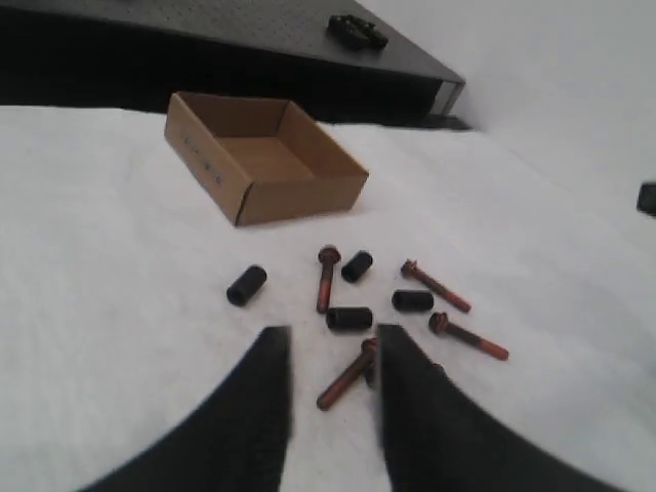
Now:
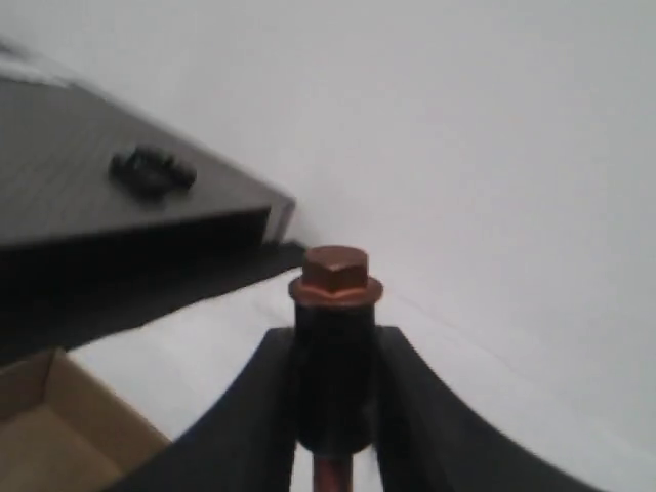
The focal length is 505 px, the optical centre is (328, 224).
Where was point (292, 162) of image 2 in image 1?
[467, 50]
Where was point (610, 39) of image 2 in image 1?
out of view
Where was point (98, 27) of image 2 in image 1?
out of view
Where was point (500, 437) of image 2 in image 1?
on the gripper
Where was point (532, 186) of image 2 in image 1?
out of view
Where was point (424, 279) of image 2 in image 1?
[568, 154]
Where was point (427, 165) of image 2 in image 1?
[589, 47]
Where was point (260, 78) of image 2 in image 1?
out of view
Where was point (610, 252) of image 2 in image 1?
out of view
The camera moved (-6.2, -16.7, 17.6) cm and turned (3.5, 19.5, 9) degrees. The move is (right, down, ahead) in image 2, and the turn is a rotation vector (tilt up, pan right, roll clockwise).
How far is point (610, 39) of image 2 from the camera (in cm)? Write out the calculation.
In image 1: out of view, so can't triangulate
Depth by eye ~ 53.0 cm
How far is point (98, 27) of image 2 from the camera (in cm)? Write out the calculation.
In image 1: out of view, so can't triangulate
Depth by eye ~ 92.8 cm
